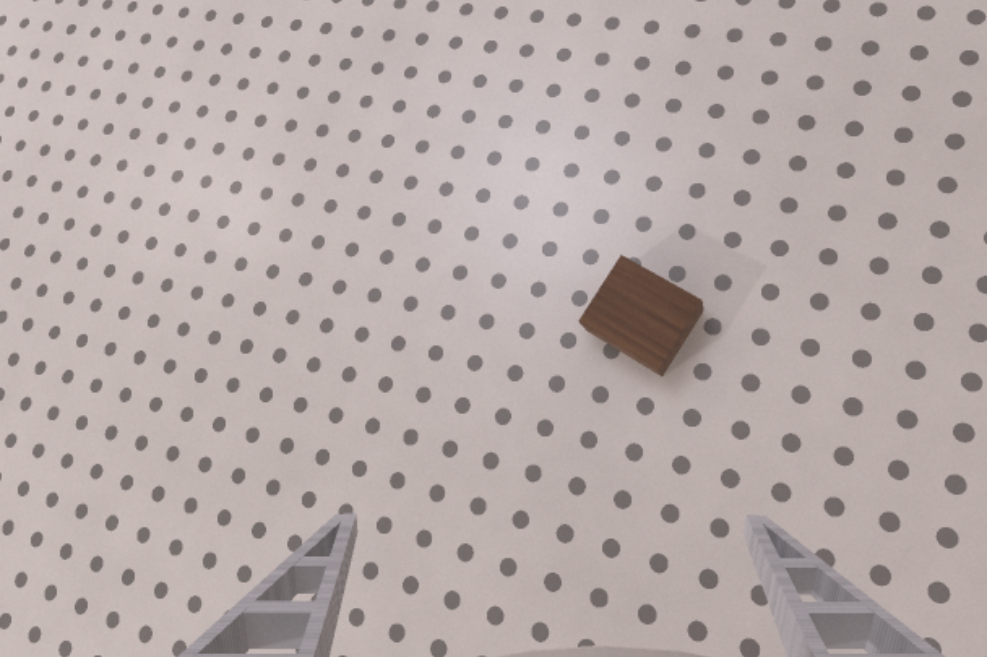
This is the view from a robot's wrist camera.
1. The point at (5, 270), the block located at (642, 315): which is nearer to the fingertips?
the block located at (642, 315)
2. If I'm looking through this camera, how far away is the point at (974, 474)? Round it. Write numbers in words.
twenty-six centimetres
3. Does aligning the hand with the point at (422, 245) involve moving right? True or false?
false
